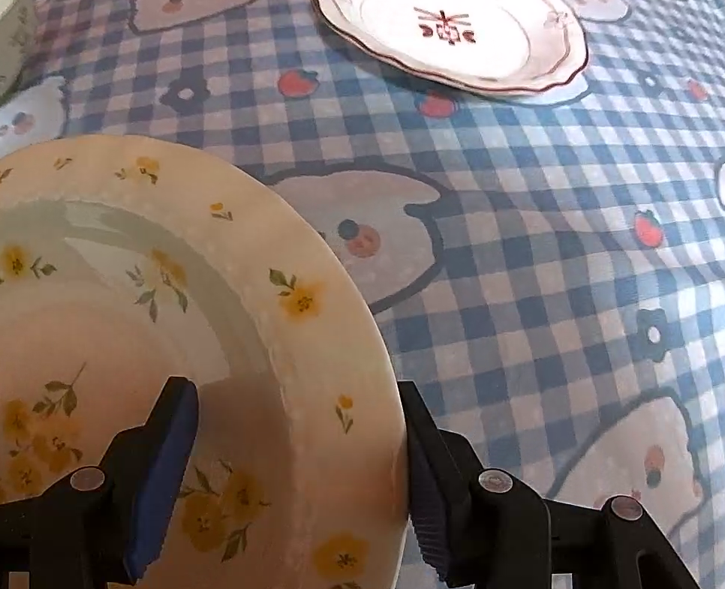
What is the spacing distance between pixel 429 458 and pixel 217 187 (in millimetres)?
89

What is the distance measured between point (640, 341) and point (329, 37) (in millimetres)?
249

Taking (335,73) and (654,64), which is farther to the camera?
(654,64)

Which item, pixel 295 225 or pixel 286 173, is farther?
pixel 286 173

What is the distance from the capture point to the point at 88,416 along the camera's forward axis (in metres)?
0.120

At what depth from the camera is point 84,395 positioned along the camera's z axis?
0.400 ft

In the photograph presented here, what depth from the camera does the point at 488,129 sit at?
241 mm

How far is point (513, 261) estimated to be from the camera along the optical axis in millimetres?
211

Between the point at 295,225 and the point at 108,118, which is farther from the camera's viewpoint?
the point at 108,118

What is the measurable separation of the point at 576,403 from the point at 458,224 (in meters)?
0.100

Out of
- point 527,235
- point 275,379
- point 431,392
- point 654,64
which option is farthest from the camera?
point 654,64

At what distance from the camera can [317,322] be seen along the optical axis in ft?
0.359

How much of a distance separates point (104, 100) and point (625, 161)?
0.319m

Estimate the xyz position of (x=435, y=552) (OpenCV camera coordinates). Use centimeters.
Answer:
(1.6, 4.9, 7.8)

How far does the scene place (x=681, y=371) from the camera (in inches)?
7.92

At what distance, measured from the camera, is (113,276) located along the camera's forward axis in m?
0.130

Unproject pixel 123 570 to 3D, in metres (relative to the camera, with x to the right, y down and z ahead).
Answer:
(-0.037, 0.046, 0.059)

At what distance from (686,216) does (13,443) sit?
1.170 ft

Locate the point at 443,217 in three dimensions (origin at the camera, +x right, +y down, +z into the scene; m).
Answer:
(0.039, -0.036, 0.215)

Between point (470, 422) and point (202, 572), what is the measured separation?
118mm

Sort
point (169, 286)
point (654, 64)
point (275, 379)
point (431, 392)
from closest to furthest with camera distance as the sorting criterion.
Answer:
1. point (275, 379)
2. point (169, 286)
3. point (431, 392)
4. point (654, 64)

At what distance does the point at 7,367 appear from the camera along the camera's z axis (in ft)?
0.396

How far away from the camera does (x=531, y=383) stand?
191 mm
